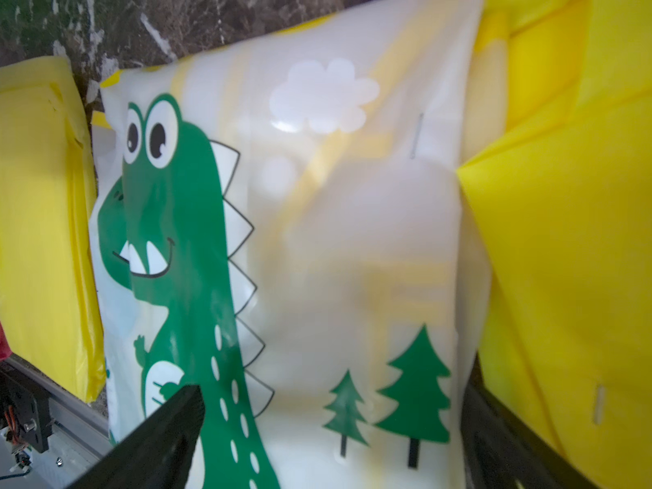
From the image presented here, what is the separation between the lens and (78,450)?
0.28 meters

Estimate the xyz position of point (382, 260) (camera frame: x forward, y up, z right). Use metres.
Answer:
(0.082, -0.004, 0.017)

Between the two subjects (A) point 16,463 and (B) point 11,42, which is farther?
(A) point 16,463

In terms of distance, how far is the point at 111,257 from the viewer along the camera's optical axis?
139 mm

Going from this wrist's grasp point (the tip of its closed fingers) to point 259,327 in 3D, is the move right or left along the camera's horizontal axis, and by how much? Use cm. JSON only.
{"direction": "left", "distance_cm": 2.3}

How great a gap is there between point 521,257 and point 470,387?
41mm

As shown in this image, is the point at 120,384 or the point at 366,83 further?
the point at 120,384

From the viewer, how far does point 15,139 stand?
8.60 inches

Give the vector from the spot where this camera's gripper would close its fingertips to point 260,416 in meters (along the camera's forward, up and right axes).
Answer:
(0.004, -0.007, -0.024)

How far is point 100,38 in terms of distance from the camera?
0.18 metres

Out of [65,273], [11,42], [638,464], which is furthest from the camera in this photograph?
[11,42]

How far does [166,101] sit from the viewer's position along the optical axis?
10.2cm

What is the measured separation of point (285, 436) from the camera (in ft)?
0.32

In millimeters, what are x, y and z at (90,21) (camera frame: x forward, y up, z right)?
(183, 139, -158)

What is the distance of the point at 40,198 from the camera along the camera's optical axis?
8.33 inches

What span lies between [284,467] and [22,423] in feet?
1.32

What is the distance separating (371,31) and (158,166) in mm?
88

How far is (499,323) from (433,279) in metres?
0.03

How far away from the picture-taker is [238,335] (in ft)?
0.32

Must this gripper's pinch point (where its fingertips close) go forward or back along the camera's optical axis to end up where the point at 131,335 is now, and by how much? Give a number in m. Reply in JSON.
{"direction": "forward", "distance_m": 0.038}

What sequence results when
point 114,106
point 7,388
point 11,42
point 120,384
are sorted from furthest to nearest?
point 7,388, point 11,42, point 120,384, point 114,106

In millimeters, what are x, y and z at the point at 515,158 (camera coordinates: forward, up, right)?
(76, 22, 52)

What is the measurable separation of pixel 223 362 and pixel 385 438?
6.1 centimetres

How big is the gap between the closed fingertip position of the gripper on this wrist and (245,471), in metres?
0.04

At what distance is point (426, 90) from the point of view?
77 mm

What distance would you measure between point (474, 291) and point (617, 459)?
0.200ft

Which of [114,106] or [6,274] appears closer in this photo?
[114,106]
